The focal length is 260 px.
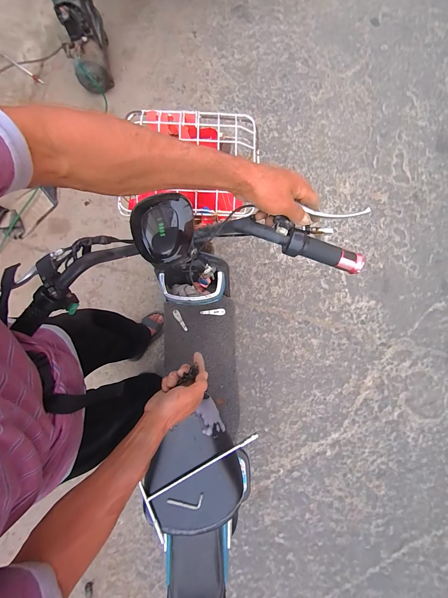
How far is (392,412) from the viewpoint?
4.185ft

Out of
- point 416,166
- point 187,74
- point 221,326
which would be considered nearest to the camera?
point 221,326

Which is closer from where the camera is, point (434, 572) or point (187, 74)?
point (434, 572)

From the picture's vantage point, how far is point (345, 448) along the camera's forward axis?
124.0 cm

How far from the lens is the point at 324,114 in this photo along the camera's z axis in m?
1.60

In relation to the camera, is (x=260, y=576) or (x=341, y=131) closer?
(x=260, y=576)

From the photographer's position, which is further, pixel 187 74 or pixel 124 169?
pixel 187 74

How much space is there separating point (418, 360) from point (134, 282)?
1496mm

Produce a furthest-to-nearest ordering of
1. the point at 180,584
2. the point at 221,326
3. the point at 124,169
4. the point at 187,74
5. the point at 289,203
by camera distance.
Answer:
the point at 187,74 > the point at 221,326 > the point at 180,584 > the point at 289,203 > the point at 124,169

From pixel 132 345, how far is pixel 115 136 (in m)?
1.05

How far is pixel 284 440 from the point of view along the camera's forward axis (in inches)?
49.57

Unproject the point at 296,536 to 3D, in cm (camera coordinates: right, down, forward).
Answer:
(32.2, 104.7, 116.8)

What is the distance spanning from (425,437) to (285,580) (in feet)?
2.96

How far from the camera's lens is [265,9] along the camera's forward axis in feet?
5.64

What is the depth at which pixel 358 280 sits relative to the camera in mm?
1369

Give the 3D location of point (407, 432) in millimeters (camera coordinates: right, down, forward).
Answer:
(870, 633, 1256)

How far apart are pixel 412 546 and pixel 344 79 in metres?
2.51

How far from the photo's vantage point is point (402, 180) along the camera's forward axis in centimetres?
150.7

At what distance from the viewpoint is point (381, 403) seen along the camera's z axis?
128.4 cm

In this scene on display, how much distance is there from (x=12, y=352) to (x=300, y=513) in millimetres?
1383

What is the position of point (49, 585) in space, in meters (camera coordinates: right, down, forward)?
(-0.197, 0.324, 0.299)

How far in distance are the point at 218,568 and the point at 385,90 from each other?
2432 millimetres

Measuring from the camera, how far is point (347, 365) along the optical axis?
1.30 m
